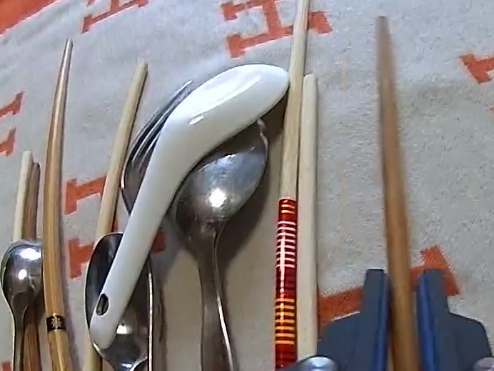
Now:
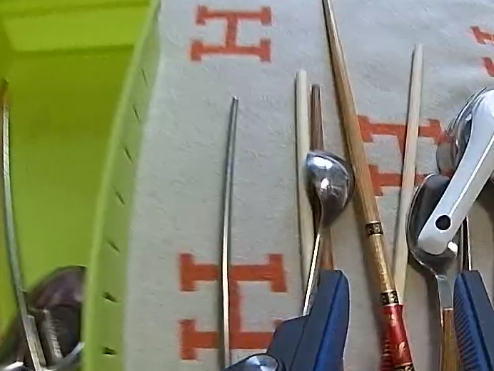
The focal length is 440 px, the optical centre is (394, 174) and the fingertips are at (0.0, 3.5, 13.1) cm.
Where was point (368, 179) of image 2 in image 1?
[62, 261]
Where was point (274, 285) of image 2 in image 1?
out of view
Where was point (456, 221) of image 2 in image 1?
[118, 299]
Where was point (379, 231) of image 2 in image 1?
[60, 325]
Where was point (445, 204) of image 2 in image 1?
[110, 275]
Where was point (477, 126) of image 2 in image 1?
[157, 147]
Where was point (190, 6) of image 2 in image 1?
out of view
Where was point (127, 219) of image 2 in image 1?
out of view
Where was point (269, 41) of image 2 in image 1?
[14, 130]
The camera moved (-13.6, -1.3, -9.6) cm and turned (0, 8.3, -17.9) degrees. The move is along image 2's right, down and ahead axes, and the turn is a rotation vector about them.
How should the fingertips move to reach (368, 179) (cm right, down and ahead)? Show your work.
Match in image 1: (62, 261)
Lens distortion: too large to triangulate
Estimated depth ≈ 20.4 cm
Right of the camera = (x - centre x) · depth / focal length = (368 - 394) · 20.4 / 440 = -1.2 cm
Down from the camera = (y - centre y) · depth / focal length = (179 - 174) · 20.4 / 440 = 0.2 cm
Offset = (right, down, depth) - fingertips = (-1.2, 0.2, 20.4) - (0.0, 3.5, 13.1) = (-1.2, -3.3, 7.3) cm
Is that point where the fingertips would close? no
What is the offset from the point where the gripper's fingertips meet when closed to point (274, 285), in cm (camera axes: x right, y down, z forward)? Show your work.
Match in image 1: out of view, so can't triangulate
Estimated depth ≈ 17.6 cm
Right of the camera ≈ -5.0 cm
Down from the camera ≈ 4.7 cm
Offset = (right, down, depth) - fingertips = (-5.0, 4.7, 17.6) - (0.0, 3.5, 13.1) = (-5.0, 1.2, 4.5) cm
Is that point where the fingertips would close? no
